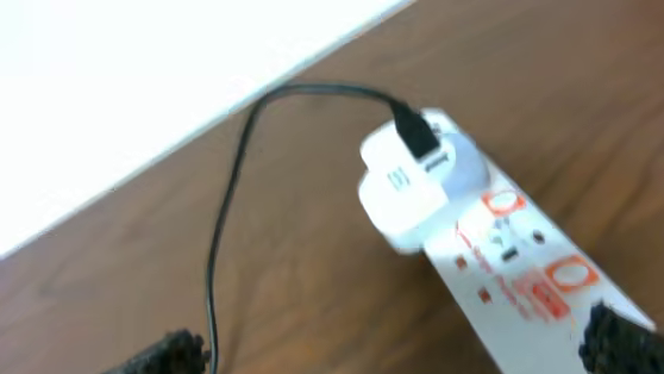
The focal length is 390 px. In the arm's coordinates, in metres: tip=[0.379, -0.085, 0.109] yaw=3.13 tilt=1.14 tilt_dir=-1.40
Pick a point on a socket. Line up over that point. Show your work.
Socket: at (512, 280)
Going straight down, the gripper lands: below the picture
Offset right in the picture ≈ 0.035 m
Offset up in the picture ≈ 0.062 m
Picture right, in the arm's axes = (cos(yaw), sin(yaw)) = (cos(3.13), sin(3.13)) = (-1.000, 0.012)
Picture up, in the arm's axes = (-sin(yaw), cos(yaw)) = (-0.012, -1.000)
Move = offset right × picture right + offset up × picture up = 0.035 × (-1.000, 0.012) + 0.062 × (-0.012, -1.000) = (-0.036, -0.062) m
New position = tip + move = (0.379, -0.085) + (-0.036, -0.062) = (0.343, -0.147) m
Distance to move = √((-0.036)² + (-0.062)²) = 0.072 m
Lined up before the move (within 0.02 m)? 0.072 ≥ 0.02, so no
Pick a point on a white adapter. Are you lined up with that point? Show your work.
White adapter: at (411, 185)
Going straight down, the gripper lands: below the picture
Offset right in the picture ≈ -0.004 m
Offset up in the picture ≈ 0.108 m
Picture right, in the arm's axes = (cos(yaw), sin(yaw)) = (cos(3.13), sin(3.13)) = (-1.000, 0.012)
Picture up, in the arm's axes = (-sin(yaw), cos(yaw)) = (-0.012, -1.000)
Move = offset right × picture right + offset up × picture up = -0.004 × (-1.000, 0.012) + 0.108 × (-0.012, -1.000) = (0.003, -0.108) m
New position = tip + move = (0.379, -0.085) + (0.003, -0.108) = (0.382, -0.193) m
Distance to move = √(0.003² + (-0.108)²) = 0.108 m
Lined up (within 0.02 m)? 0.108 ≥ 0.02, so no
